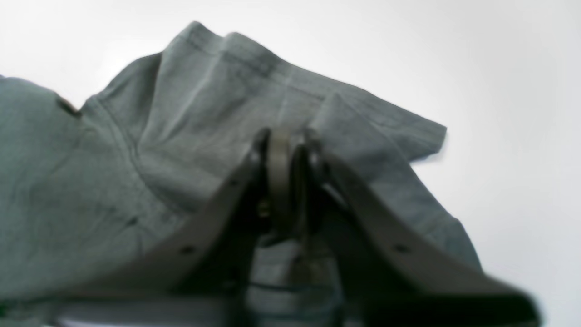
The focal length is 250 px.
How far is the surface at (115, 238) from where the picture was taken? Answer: 12.7 centimeters
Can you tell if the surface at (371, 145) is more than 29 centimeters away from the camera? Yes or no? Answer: no
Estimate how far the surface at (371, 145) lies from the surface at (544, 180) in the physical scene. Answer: 11.6 centimeters
